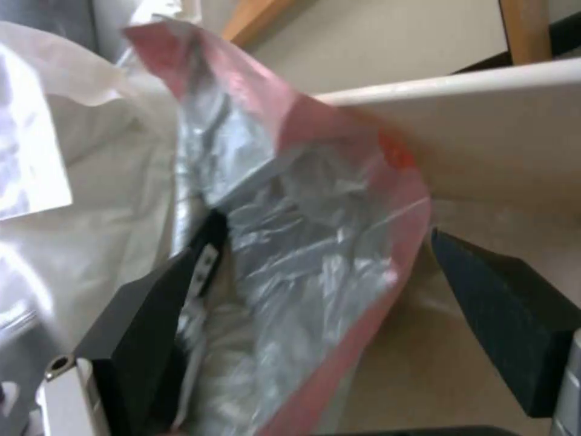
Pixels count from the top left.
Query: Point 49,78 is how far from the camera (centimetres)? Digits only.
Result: 28.8
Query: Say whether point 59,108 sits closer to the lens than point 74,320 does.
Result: Yes.
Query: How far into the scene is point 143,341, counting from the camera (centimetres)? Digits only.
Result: 8.9
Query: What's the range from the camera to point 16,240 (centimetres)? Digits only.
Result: 33.2
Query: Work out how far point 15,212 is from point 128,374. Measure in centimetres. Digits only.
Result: 33.7
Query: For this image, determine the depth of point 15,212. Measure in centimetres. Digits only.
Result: 30.7
